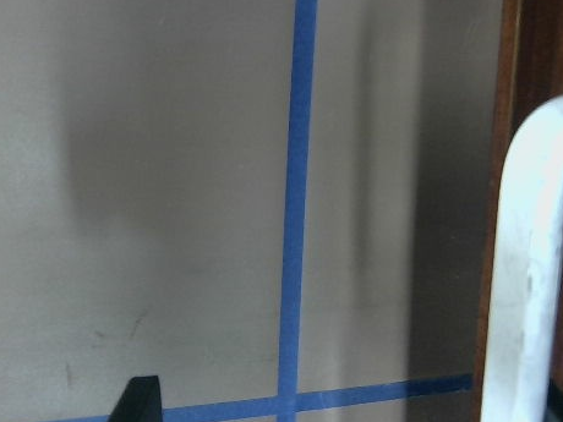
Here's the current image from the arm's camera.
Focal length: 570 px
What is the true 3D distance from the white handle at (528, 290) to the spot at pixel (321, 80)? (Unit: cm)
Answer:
Best guess: 14.6 cm.
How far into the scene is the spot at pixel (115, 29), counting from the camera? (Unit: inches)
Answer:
Approximately 8.7 in.
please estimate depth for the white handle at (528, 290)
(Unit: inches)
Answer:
5.2 in or so.
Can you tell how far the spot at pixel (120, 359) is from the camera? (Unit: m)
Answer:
The depth is 0.256 m.
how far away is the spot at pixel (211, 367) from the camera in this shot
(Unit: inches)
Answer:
Around 10.6 in.
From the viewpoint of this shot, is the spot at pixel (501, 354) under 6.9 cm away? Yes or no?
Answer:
No
